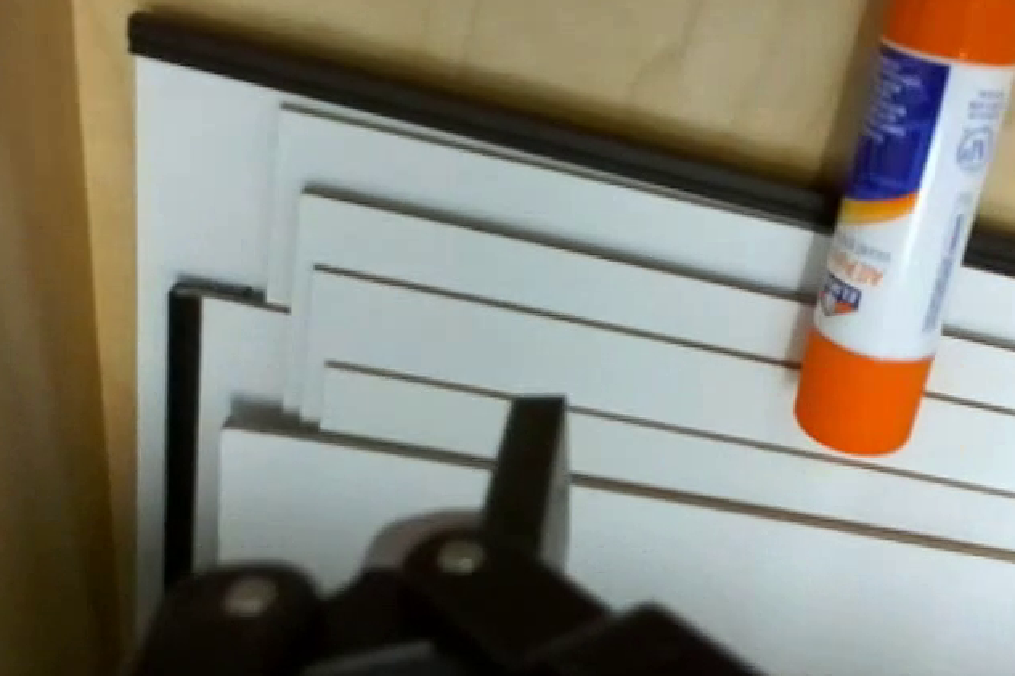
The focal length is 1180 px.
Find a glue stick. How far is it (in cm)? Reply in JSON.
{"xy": [919, 193], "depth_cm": 24.2}
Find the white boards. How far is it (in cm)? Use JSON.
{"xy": [782, 593], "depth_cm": 30.9}
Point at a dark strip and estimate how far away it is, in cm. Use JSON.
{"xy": [492, 121], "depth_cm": 25.0}
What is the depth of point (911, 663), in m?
0.324
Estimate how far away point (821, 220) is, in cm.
26.2
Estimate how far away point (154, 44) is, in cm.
24.0
